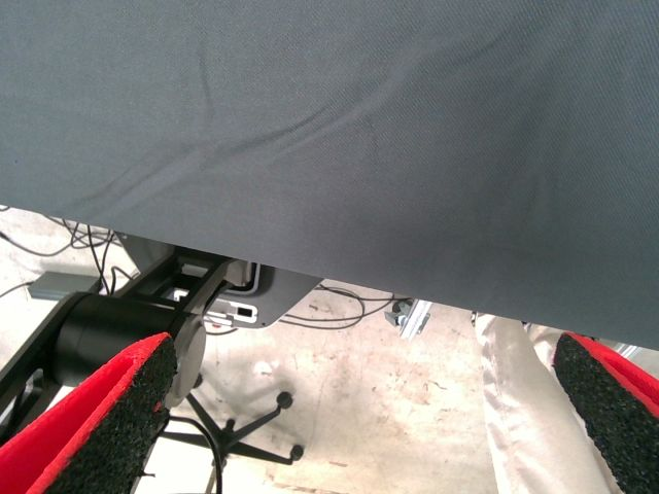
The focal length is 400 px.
Operator: Estimate the real-world distance between the spot at pixel <89, 197> and the spot at pixel <349, 221>. [millimetres]
Robot: 140 mm
Operator: Quick one: the spot at pixel <378, 155> or the spot at pixel <293, 303>, which is farther out from the camera?
Robot: the spot at pixel <293, 303>
Operator: How much farther from the viewer is the spot at pixel <341, 356> than the spot at pixel <148, 151>? [millimetres]
Robot: 1461 mm
Operator: I want the one farther from the camera, the spot at pixel <349, 221> or the spot at pixel <543, 66>.
Robot: the spot at pixel <349, 221>
